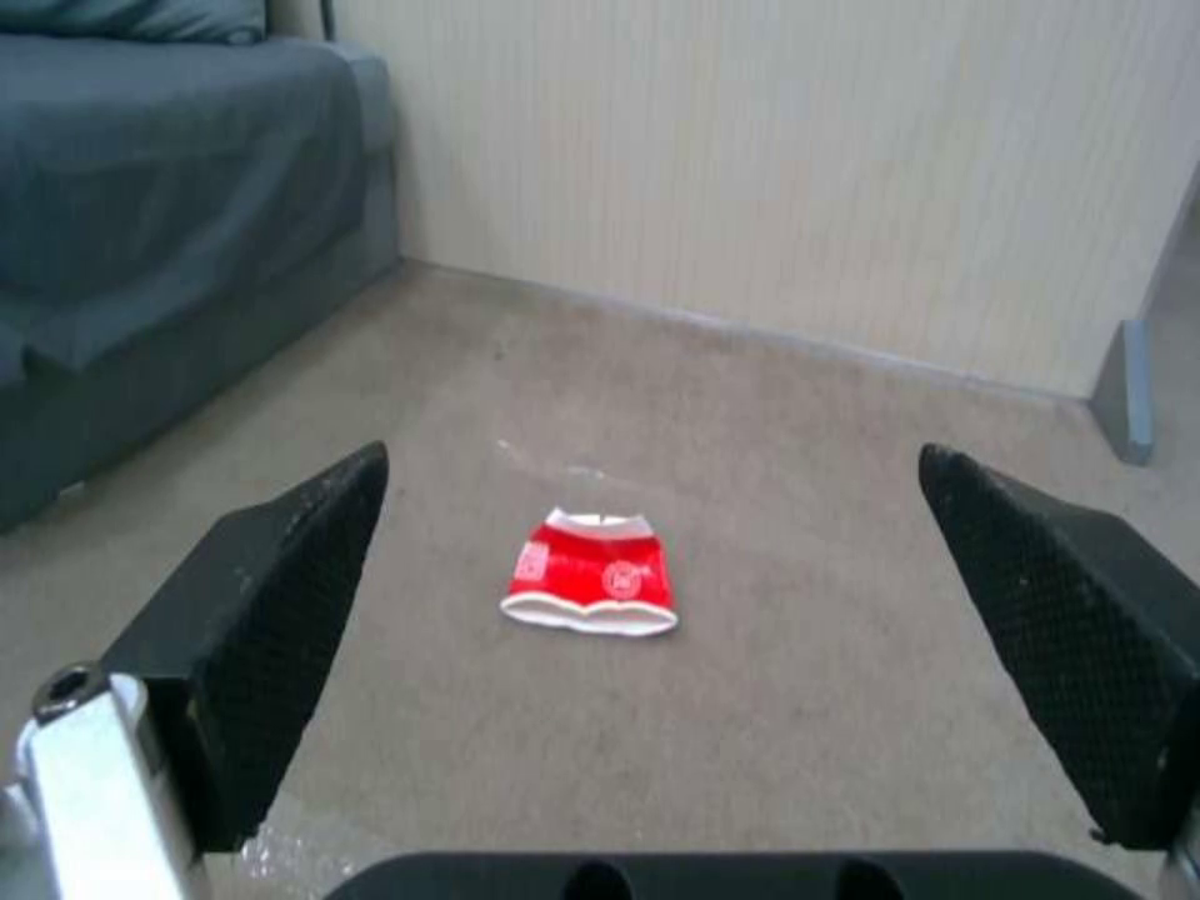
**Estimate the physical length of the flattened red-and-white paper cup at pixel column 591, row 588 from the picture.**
Taking its longest dimension, the flattened red-and-white paper cup at pixel column 591, row 588 measures about 0.155 meters.

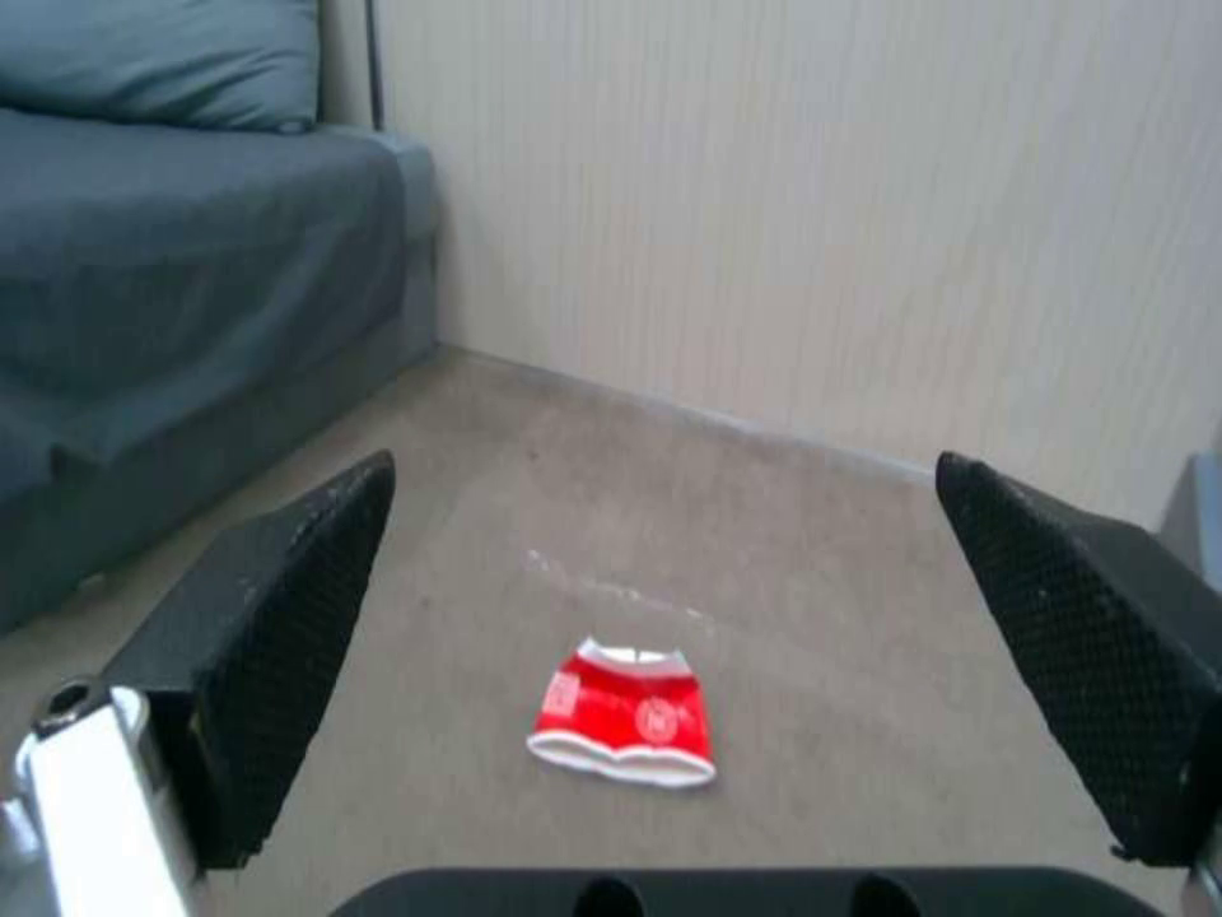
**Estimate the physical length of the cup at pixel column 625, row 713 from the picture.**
Taking its longest dimension, the cup at pixel column 625, row 713 measures about 0.157 meters.

